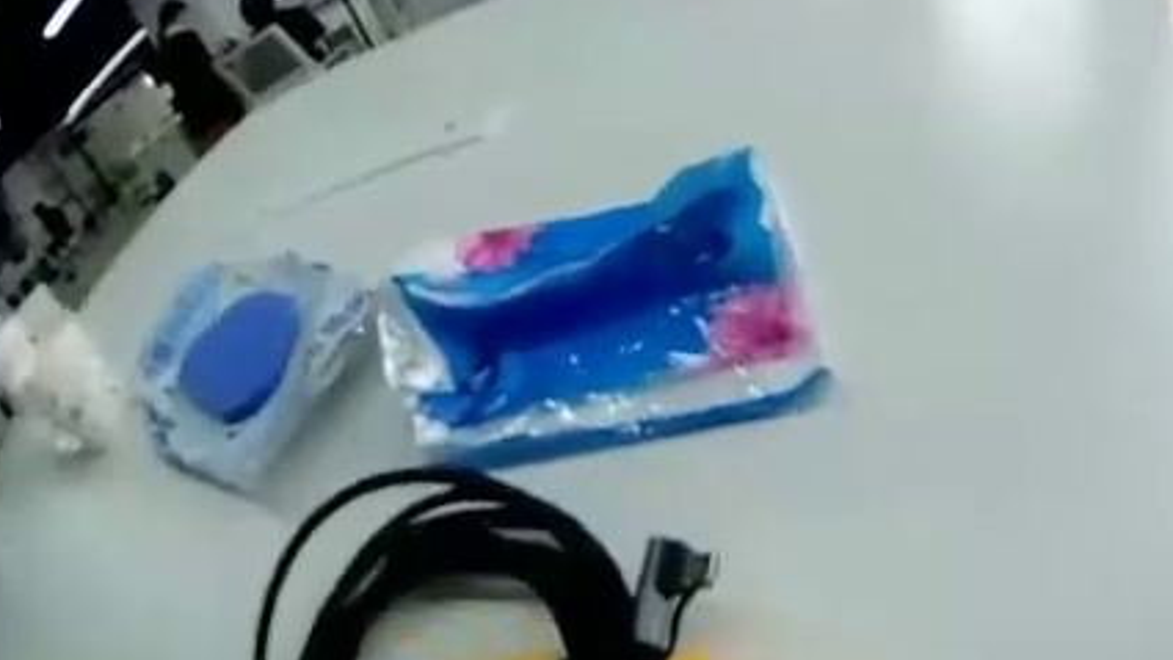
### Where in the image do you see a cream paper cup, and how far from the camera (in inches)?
I don't see any cream paper cup in this image.

### Judging by the image, how wide do you think the blue packet at pixel [605, 310] is?
5.3in.

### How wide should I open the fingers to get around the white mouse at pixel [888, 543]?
I can't see the white mouse here.

